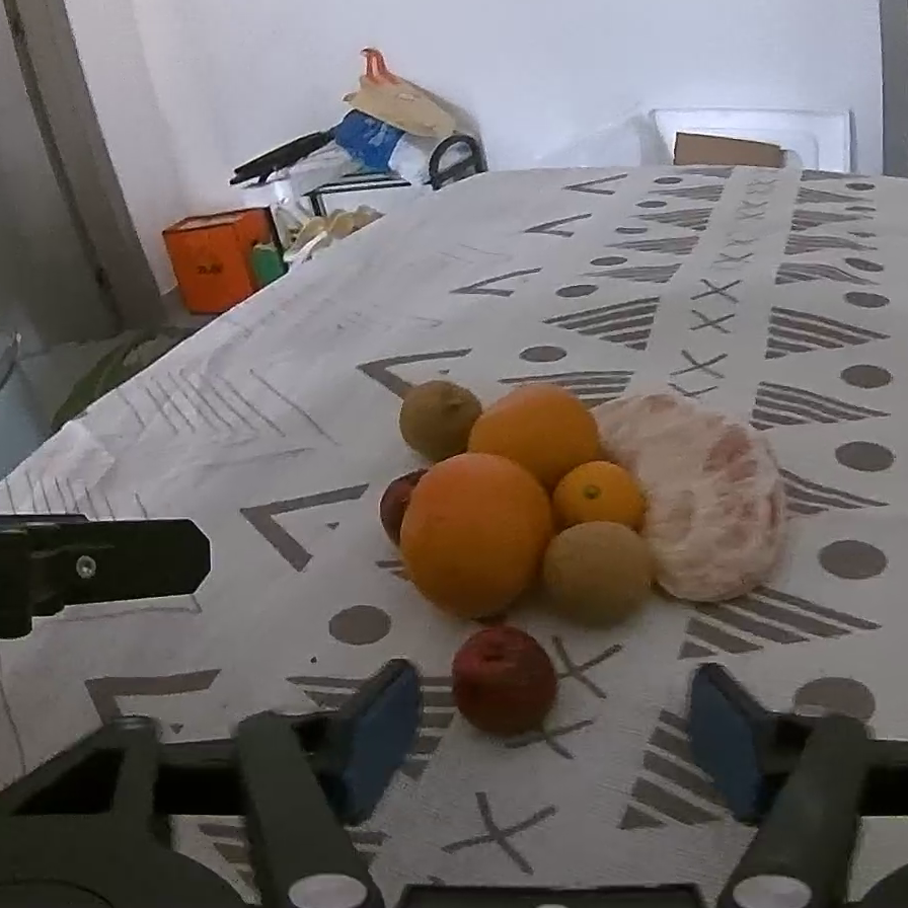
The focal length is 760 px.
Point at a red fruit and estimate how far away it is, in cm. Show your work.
Position in the image: (505, 683)
Endpoints: (504, 625), (504, 736)
Apparent size = 736 - 625 = 111 px
True size ≈ 2.5 cm
Distance from the camera = focal length · true size / apparent size = 760 · 2.5 / 111 = 17.1 cm
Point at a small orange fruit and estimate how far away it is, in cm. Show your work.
Position in the image: (538, 427)
Endpoints: (488, 406), (596, 457)
Apparent size = √((596 - 488)² + (457 - 406)²) = 119 px
True size ≈ 3.6 cm
Distance from the camera = focal length · true size / apparent size = 760 · 3.6 / 119 = 23.0 cm
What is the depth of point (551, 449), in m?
0.215
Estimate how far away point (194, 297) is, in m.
2.395
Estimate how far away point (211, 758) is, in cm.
8.1
